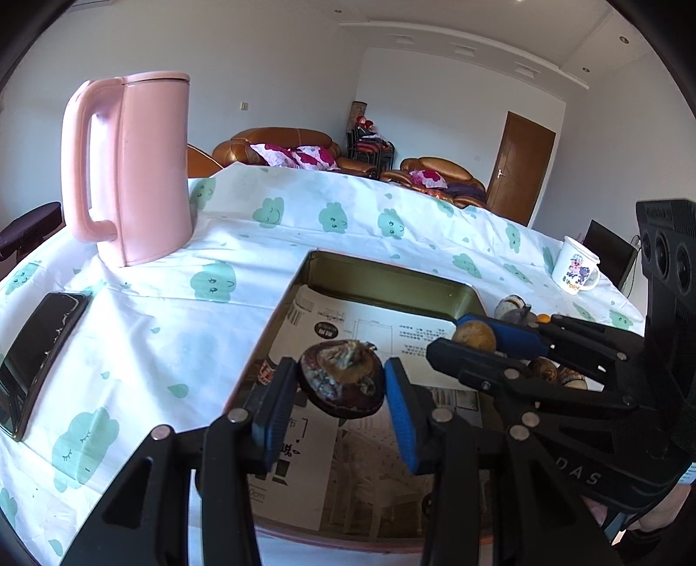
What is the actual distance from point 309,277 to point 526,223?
4.696 metres

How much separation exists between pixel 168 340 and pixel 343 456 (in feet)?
0.466

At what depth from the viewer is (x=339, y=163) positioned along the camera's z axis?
322.9cm

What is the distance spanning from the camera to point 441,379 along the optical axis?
182 millimetres

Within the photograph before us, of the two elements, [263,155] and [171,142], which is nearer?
[171,142]

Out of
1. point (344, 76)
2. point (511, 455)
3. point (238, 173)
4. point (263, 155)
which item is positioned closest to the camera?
point (511, 455)

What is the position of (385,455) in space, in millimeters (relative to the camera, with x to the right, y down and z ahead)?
(25, 89, 130)

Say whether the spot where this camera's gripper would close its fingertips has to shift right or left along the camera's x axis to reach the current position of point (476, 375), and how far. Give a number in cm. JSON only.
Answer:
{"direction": "right", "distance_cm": 6.0}

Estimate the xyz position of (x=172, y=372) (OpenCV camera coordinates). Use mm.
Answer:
(-109, 48, 143)

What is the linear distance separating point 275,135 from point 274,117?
15.05 inches

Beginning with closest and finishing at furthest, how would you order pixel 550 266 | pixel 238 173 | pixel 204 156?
pixel 238 173, pixel 550 266, pixel 204 156

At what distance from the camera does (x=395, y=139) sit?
387.6cm

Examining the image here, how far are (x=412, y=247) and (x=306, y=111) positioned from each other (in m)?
3.621

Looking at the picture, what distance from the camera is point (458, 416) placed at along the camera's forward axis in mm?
74

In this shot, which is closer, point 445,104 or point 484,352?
point 484,352

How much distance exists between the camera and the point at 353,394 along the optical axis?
0.338 ft

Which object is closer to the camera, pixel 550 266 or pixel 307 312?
pixel 307 312

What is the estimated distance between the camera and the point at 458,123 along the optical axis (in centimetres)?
328.5

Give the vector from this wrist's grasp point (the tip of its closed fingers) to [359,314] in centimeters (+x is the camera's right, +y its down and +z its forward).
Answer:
(1.6, -2.1, 9.8)

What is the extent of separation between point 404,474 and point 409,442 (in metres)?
0.074

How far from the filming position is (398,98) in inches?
137.49

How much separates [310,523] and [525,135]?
15.952 ft

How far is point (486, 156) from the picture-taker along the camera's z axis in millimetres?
3343

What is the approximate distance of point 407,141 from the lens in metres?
3.801

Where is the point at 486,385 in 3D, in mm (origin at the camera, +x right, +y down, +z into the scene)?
(64, 38, 99)

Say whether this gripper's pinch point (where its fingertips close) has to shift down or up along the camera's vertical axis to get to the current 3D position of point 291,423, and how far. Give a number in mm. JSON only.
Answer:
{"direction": "down", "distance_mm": 35}

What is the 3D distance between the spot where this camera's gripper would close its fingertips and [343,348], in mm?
22
